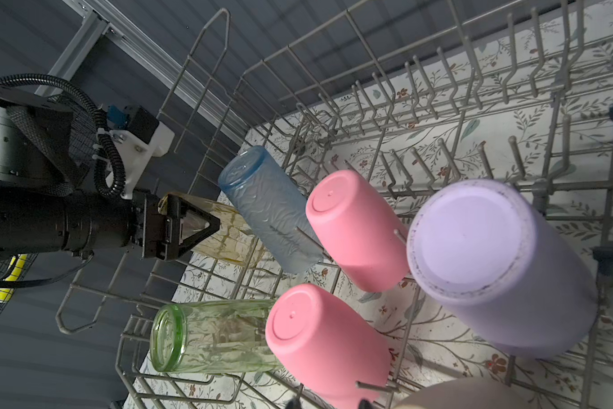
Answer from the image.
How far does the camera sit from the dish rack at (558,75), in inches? Somewhere near 12.8 in.
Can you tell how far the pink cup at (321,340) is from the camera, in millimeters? Somewhere near 222 mm.
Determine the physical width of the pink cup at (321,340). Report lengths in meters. Somewhere near 0.068 m.
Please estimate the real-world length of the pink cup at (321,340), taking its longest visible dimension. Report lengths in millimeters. 101 mm end to end.
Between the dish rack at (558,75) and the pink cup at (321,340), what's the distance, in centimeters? approx 36.1 cm
